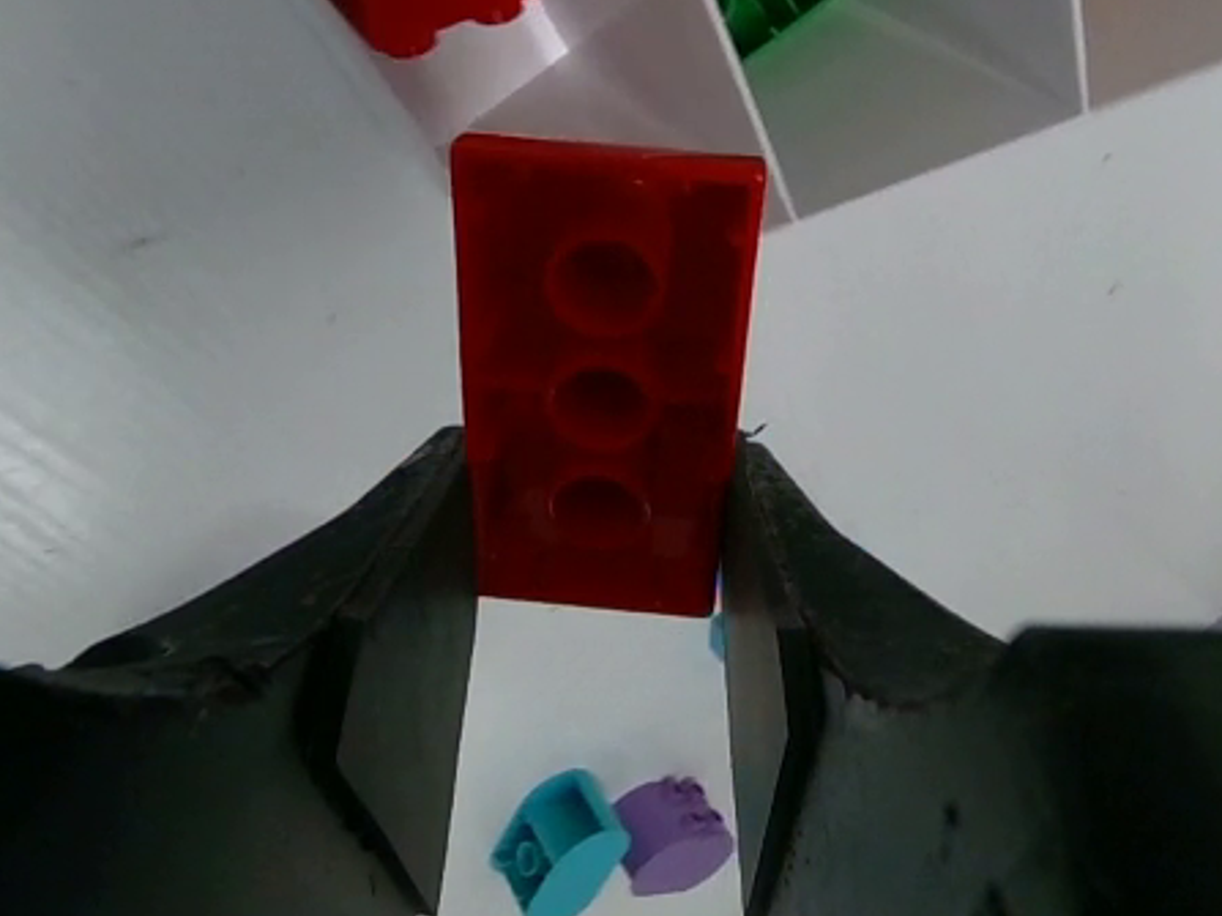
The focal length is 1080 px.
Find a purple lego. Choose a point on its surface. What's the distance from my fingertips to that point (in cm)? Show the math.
Where the fingertips would meet: at (598, 458), depth ≈ 14.9 cm
Purple lego: at (682, 840), depth ≈ 47.6 cm
Forward = object depth - fingertip depth = 47.6 - 14.9 = 32.7 cm
Right of the fingertips ≈ 2.4 cm
Down from the fingertips ≈ 20.7 cm
Total distance = √(forward² + right² + down²) = √(32.7² + 2.4² + 20.7²) = 38.8 cm
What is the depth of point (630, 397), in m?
0.125
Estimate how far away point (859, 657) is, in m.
0.073
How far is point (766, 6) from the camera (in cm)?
22.5
